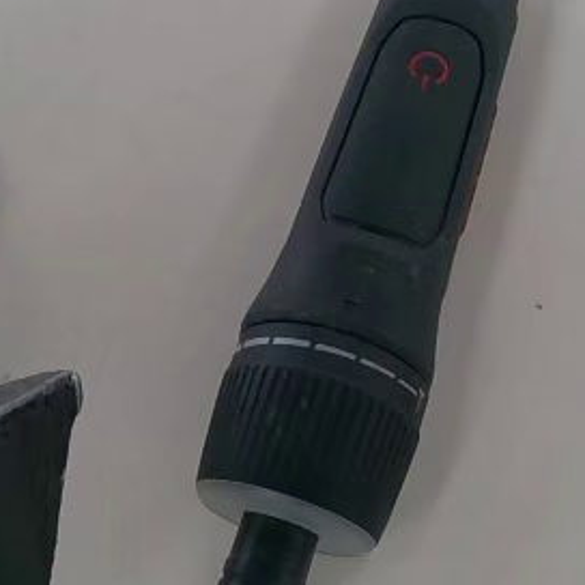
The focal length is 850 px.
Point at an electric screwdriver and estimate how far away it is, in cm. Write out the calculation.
Pixel: (388, 246)
Opposite edges: (263, 287), (435, 336)
Apparent size = √((435 - 263)² + (336 - 287)²) = 179 px
True size ≈ 3.2 cm
Depth = focal length · true size / apparent size = 850 · 3.2 / 179 = 15.2 cm
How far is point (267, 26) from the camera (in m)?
0.213
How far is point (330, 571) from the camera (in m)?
0.151
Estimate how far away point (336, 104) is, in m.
0.201
